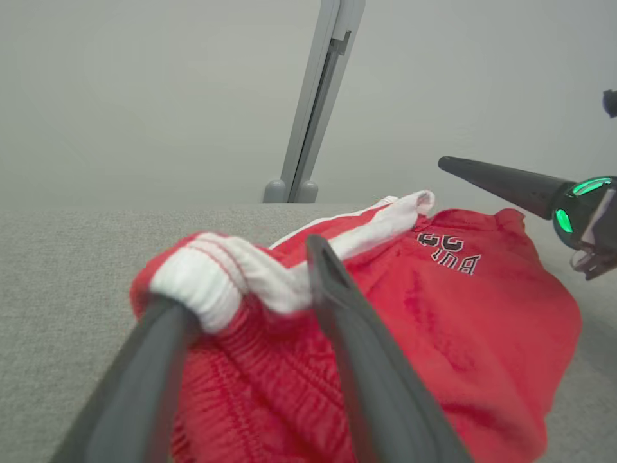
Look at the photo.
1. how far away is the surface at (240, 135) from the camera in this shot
approx. 50.2cm
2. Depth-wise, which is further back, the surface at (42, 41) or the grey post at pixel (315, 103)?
the grey post at pixel (315, 103)
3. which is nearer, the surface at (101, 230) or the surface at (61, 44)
the surface at (101, 230)
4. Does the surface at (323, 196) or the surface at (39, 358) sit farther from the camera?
the surface at (323, 196)
